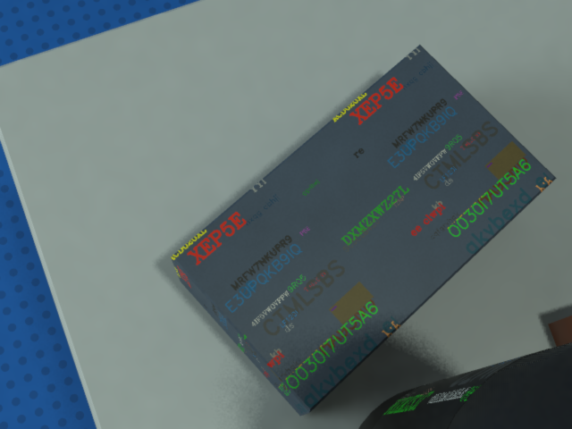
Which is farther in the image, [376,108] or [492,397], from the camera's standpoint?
[376,108]

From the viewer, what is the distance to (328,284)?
28.9 centimetres

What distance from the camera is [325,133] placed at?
0.996 ft

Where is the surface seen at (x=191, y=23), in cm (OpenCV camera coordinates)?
(-4.2, -8.5, 36.6)

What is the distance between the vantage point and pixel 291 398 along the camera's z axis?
0.970 feet

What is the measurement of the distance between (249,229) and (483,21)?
0.161 meters

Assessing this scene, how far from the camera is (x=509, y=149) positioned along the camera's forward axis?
306 mm

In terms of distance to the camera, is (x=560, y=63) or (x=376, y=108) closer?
(x=376, y=108)

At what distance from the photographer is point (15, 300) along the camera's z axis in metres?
1.031

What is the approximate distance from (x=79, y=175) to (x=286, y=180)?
9.9 cm

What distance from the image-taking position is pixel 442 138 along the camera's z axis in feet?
1.002

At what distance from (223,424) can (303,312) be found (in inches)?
2.65

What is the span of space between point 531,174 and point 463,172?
2.5cm

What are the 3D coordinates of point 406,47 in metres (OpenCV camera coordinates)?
(0.054, -0.075, 0.369)

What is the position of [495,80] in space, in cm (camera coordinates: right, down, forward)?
(9.3, -6.0, 36.7)

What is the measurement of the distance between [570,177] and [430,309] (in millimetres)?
87

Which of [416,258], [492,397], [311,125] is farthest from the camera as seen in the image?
[311,125]

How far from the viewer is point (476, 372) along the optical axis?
213mm

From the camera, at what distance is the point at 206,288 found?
0.286 metres

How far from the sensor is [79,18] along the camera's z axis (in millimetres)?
1136

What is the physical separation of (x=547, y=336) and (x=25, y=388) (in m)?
0.807

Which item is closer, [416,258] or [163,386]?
[416,258]

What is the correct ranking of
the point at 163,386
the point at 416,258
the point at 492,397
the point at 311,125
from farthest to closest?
the point at 311,125, the point at 163,386, the point at 416,258, the point at 492,397
